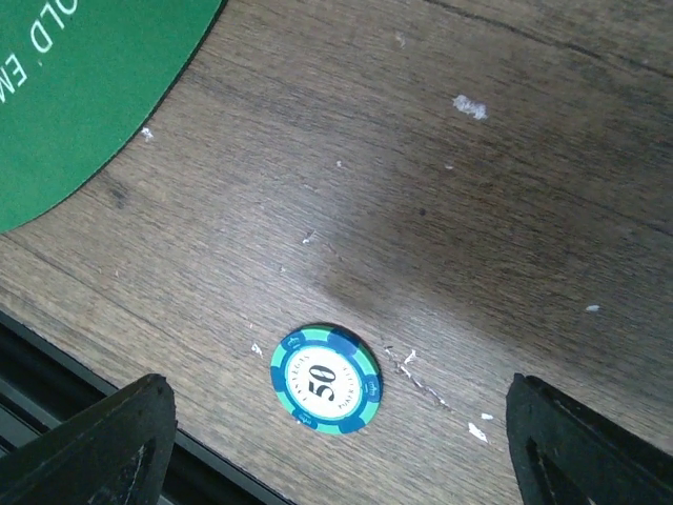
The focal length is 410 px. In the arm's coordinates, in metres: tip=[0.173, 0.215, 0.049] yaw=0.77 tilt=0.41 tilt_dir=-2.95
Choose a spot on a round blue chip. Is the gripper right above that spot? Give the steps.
Round blue chip: at (326, 376)
Where the gripper would land: (382, 336)
Offset right in the picture ≈ -0.018 m
Offset up in the picture ≈ -0.017 m
Picture right, in the arm's axes = (cos(yaw), sin(yaw)) = (cos(0.77), sin(0.77)) = (0.718, 0.696)
Picture up, in the arm's axes = (-sin(yaw), cos(yaw)) = (-0.696, 0.718)
Move = offset right × picture right + offset up × picture up = -0.018 × (0.718, 0.696) + (-0.017) × (-0.696, 0.718) = (-0.001, -0.025) m
New position = tip + move = (0.173, 0.215) + (-0.001, -0.025) = (0.172, 0.190) m
Length of the move = √((-0.001)² + (-0.025)²) = 0.025 m
Lined up (within 0.02 m)? 0.025 ≥ 0.02, so no
